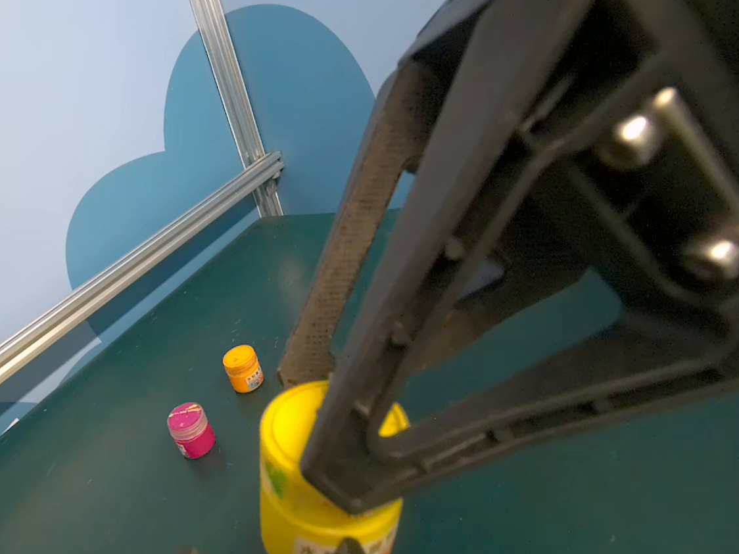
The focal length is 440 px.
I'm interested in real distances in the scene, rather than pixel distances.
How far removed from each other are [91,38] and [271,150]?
32.4 centimetres

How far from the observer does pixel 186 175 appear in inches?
26.06

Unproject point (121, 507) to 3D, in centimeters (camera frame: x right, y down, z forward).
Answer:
(-19.9, 17.5, 31.4)

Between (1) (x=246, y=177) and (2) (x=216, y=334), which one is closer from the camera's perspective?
(2) (x=216, y=334)

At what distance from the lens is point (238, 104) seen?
0.722 metres

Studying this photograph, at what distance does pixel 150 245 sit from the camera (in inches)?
22.48

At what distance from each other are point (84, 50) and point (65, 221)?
0.207 meters

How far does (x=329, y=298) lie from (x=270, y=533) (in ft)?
0.193

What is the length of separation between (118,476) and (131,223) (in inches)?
14.18

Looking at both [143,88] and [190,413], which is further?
[143,88]

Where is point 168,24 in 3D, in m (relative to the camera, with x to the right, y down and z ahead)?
(-0.296, -0.347, 0.615)

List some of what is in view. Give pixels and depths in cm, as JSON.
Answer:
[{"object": "pink jar", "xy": [190, 431], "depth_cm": 33.3}, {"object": "yellow paint jar", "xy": [290, 520], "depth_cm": 10.0}]

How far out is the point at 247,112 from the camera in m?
0.735

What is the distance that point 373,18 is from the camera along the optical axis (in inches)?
24.15

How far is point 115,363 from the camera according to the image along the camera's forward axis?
48.2 centimetres

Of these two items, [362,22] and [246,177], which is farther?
[246,177]

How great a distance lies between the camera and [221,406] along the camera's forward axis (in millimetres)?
395

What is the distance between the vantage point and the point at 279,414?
110mm
